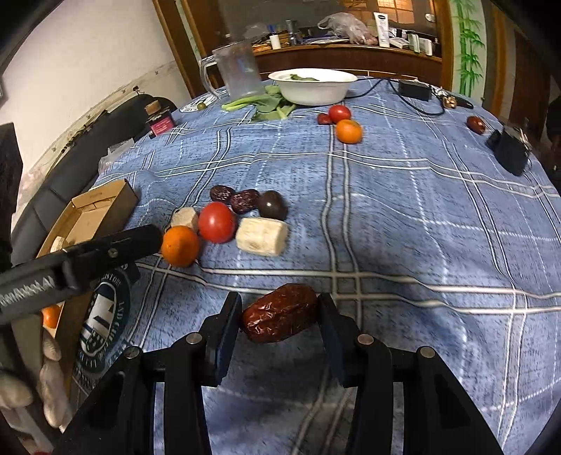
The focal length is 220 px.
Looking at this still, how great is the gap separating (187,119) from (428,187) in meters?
0.511

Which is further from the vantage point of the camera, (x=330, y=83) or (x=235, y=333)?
(x=330, y=83)

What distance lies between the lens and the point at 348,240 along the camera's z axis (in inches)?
5.57

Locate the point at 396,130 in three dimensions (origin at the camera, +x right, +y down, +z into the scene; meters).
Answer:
(0.159, -0.148, 0.227)

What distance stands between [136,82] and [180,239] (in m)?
1.607

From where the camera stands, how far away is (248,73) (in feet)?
1.093

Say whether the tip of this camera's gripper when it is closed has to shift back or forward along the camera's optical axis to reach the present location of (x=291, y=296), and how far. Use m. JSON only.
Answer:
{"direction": "back", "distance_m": 0.022}

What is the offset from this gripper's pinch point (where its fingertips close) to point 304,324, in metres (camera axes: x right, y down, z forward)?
(0.013, 0.006, -0.024)

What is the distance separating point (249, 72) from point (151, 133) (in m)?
0.264

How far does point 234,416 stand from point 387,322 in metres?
0.107

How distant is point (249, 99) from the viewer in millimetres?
357

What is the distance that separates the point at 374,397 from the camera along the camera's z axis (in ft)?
0.151

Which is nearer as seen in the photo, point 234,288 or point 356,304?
point 356,304

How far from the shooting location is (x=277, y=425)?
8.8 cm

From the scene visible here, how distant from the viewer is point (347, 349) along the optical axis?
0.071 meters

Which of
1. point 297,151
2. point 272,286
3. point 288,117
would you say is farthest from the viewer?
point 288,117

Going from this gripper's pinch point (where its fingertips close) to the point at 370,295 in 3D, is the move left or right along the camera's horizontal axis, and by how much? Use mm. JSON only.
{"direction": "right", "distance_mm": 57}

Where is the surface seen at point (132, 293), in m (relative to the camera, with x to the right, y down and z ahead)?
(-0.135, 0.049, 0.164)

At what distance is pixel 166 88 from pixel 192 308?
1710 mm

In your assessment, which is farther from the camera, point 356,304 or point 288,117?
point 288,117

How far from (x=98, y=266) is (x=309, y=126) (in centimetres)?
27.9

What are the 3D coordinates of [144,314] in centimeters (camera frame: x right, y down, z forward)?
(-11.2, 6.2, 14.9)

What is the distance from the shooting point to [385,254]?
126 millimetres

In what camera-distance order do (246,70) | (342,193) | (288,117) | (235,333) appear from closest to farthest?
(235,333) < (342,193) < (288,117) < (246,70)

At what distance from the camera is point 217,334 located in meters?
0.080

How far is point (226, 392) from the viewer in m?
0.104

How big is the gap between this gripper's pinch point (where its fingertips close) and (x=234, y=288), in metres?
0.036
